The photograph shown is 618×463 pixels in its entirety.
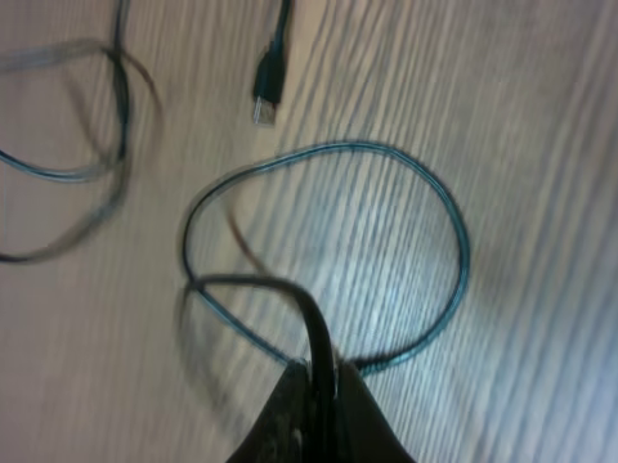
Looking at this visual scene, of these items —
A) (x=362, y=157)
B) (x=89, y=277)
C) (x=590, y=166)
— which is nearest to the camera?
(x=590, y=166)

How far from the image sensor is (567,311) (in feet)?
0.613

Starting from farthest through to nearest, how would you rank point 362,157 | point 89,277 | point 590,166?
point 89,277, point 362,157, point 590,166

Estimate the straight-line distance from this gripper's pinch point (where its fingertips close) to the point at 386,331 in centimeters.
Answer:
13.1

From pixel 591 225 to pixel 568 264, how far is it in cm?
2.0

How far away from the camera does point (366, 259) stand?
22.2cm

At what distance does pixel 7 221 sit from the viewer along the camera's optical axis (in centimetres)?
32.5

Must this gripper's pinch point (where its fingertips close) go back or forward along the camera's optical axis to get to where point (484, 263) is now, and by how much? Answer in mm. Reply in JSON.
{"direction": "forward", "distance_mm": 105}

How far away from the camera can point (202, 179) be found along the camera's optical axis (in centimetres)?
25.8

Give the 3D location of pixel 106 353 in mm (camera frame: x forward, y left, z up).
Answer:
(293, 138, -83)

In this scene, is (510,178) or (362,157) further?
(362,157)

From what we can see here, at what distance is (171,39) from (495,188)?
21.2cm

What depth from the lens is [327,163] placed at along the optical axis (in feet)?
0.747

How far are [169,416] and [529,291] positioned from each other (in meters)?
0.231

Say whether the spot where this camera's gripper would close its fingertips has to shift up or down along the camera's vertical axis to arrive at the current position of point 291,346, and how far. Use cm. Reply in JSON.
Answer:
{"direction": "down", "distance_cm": 3.1}

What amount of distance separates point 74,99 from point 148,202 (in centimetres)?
9.5

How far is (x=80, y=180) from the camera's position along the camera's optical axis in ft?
0.969

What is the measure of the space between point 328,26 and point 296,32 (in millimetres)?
19

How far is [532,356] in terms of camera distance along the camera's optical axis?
0.634ft

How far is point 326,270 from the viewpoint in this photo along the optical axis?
9.07 inches

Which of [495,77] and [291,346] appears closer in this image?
[495,77]

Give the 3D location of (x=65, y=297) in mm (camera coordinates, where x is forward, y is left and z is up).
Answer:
(306, 173, -47)

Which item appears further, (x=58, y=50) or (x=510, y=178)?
(x=58, y=50)

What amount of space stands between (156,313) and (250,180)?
10.9cm

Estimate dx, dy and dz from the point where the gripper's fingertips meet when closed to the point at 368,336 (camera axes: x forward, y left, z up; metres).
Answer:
(0.128, -0.027, -0.022)

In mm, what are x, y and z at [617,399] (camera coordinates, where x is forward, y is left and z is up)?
(181, -140, -76)

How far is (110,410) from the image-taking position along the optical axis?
0.965 feet
